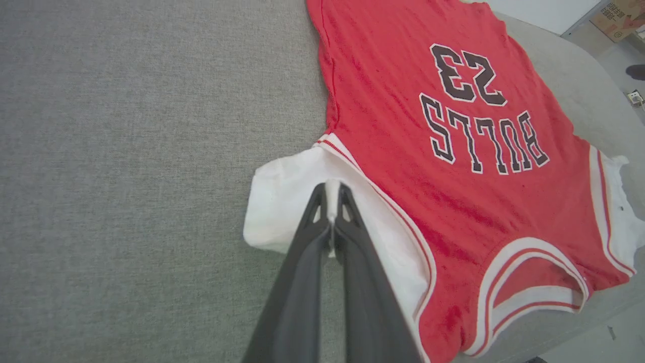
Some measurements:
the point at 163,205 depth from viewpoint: 14.2 cm.
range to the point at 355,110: 20.0 cm.
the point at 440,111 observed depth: 23.5 cm.
